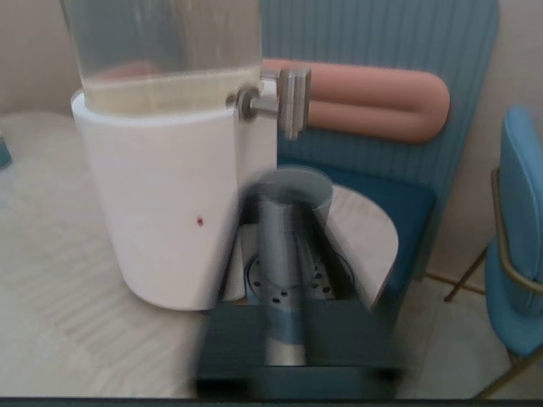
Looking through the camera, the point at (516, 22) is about 1019 mm away.
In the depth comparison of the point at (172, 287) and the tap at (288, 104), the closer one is the tap at (288, 104).
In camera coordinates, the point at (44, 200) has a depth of 684 mm.
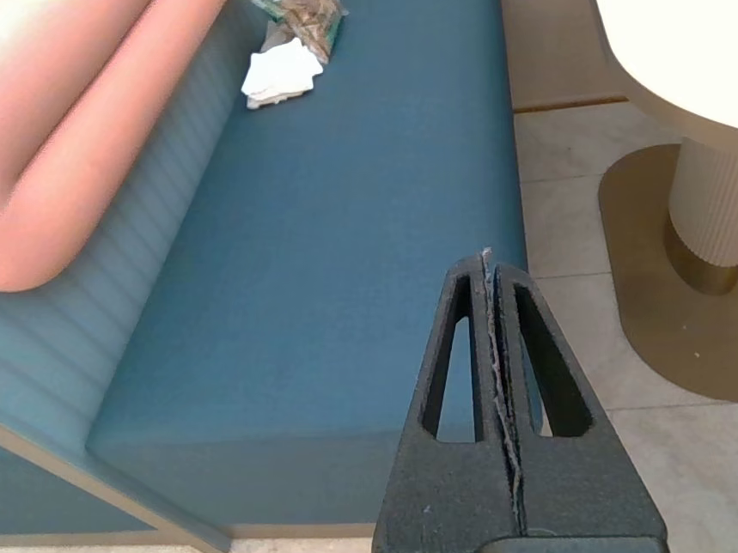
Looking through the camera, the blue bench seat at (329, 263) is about 800 mm away.
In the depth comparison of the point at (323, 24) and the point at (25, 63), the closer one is the point at (25, 63).
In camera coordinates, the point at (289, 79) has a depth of 1135 mm.
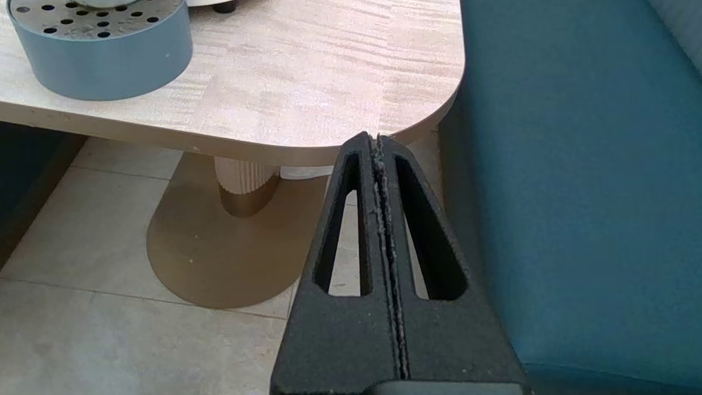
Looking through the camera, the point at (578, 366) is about 596 mm away.
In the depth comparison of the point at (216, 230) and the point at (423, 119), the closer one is the point at (423, 119).
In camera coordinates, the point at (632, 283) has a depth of 656 mm.
